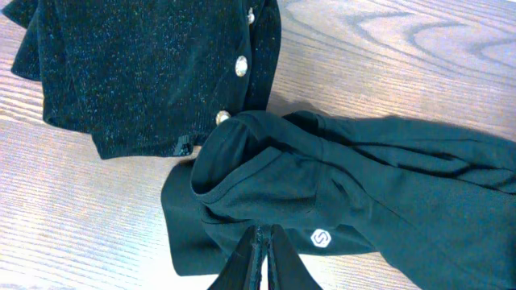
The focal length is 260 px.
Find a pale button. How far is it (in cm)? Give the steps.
Position in the image: (240, 67)
Edges: (241, 55), (241, 76)
Size in the image = 76 - 55 = 21 px
Physical size ≈ 2.4 cm
Depth = focal length * physical size / size in the image = 260 * 2.4 / 21 = 29.7 cm
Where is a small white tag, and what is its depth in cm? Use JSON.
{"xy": [321, 238], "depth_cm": 32.4}
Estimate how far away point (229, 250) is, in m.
0.303
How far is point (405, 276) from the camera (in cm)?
33.3
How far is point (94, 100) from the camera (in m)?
0.301
